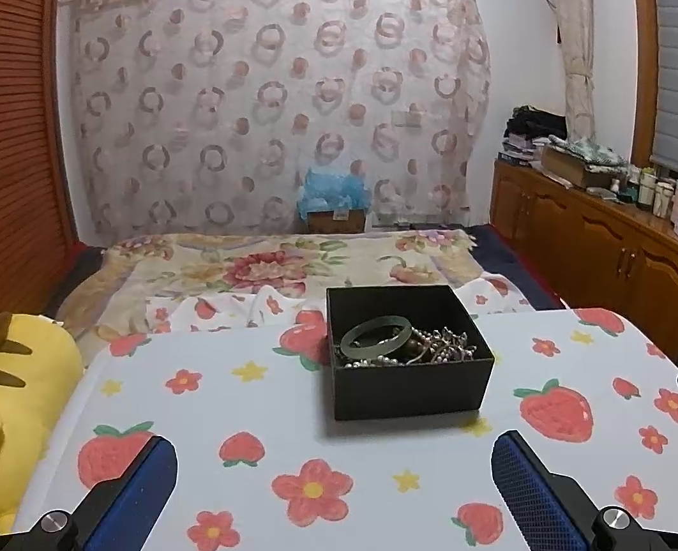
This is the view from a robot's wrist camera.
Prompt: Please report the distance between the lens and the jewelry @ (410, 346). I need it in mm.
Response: About 357 mm.

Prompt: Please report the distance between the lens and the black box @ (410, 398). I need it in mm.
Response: About 297 mm.

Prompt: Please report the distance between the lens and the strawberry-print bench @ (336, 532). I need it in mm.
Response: About 212 mm.

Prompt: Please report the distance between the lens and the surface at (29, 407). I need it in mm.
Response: About 434 mm.

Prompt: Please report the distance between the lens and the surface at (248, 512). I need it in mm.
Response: About 223 mm.

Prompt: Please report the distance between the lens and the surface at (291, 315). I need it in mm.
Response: About 947 mm.

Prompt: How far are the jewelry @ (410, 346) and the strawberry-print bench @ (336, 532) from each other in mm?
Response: About 188 mm.

